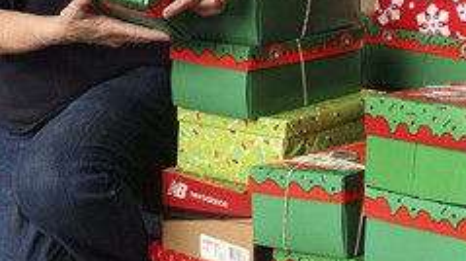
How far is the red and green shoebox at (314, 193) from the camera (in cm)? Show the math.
Edges: (347, 145), (346, 259)
Real size ≈ 15.4 cm
Size in the image = √((347 − 346)² + (259 − 145)²) = 114 px
Focal length ≈ 960 px
Depth = focal length × real size ÷ size in the image = 960 × 15.4 ÷ 114 = 129.7 cm
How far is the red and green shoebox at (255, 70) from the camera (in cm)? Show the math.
Edges: (171, 86), (361, 68)
Real size ≈ 29.2 cm
Size in the image = √((361 − 171)² + (86 − 68)²) = 191 px
Depth = focal length × real size ÷ size in the image = 960 × 29.2 ÷ 191 = 146.8 cm
